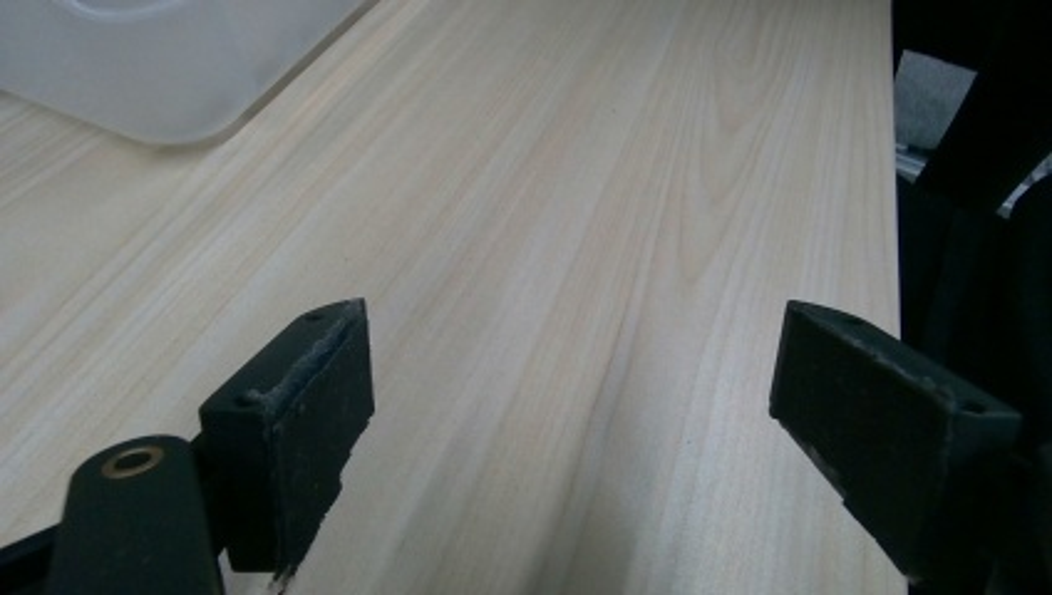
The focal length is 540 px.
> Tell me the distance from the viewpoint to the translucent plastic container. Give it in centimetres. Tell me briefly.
The distance between the lens and the translucent plastic container is 14.2 centimetres.
